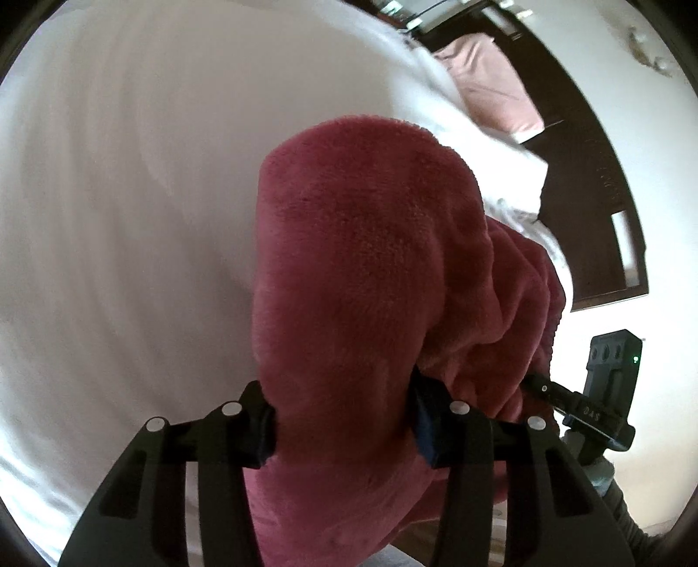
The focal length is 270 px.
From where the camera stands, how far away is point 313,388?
0.09m

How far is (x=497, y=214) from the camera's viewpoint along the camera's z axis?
0.53 metres

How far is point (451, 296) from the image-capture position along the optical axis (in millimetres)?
115

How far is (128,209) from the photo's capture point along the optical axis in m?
0.13

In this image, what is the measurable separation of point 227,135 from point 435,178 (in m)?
0.18

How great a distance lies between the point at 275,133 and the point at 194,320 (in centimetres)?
17.2

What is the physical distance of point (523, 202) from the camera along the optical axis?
2.523 ft

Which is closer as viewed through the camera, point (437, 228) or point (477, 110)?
point (437, 228)

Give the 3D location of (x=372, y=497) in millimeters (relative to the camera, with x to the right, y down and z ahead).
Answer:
(11, 91, 92)

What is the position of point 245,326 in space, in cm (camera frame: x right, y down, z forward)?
(-7.5, 2.7, 18.5)

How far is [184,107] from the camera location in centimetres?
15.1

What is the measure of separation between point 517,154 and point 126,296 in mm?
1036

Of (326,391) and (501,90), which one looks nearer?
(326,391)

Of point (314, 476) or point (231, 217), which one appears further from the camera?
point (231, 217)

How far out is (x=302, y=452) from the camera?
85mm

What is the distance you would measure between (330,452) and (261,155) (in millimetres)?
219

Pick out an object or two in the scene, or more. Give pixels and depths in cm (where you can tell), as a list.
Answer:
- pink pillow [493,83]: 86.2 cm
- white bed [130,217]: 13.5 cm
- pants [361,261]: 8.7 cm
- dark wooden headboard [588,209]

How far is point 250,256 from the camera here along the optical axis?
0.19 m
